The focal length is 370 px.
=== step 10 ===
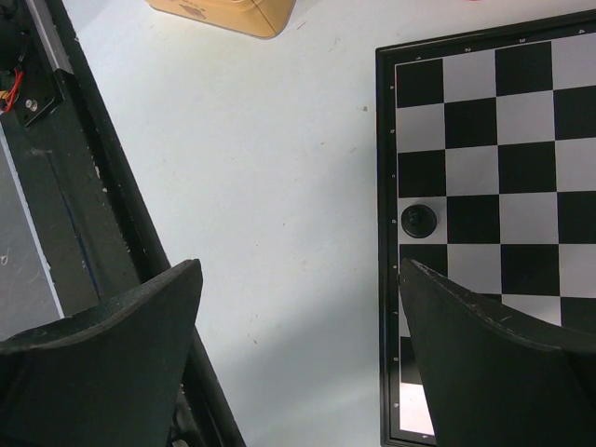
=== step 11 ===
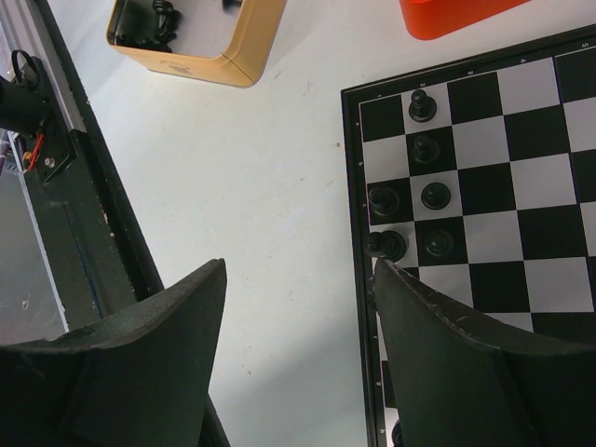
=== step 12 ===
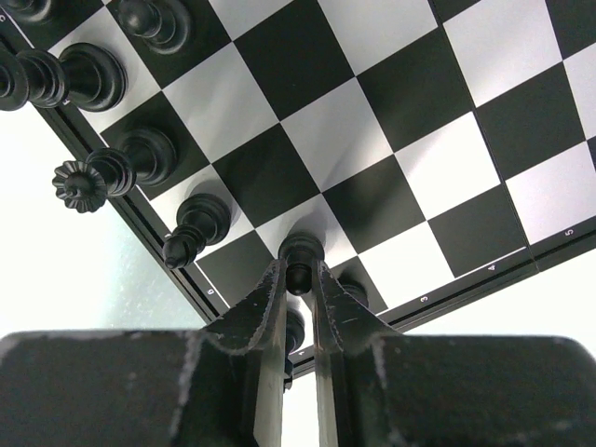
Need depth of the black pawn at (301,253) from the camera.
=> about 163 mm
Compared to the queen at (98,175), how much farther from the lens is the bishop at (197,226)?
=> about 40 mm
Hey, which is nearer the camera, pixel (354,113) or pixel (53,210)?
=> pixel (354,113)
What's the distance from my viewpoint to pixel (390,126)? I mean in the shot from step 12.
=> about 151 mm
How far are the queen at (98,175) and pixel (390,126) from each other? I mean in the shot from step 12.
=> about 110 mm
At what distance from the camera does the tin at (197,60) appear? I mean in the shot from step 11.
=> about 346 mm
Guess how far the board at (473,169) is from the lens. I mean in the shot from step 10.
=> about 264 mm
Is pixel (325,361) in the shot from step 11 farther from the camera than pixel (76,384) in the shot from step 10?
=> yes
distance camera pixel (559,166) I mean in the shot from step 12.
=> about 155 mm
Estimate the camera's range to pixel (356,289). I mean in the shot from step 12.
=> about 177 mm
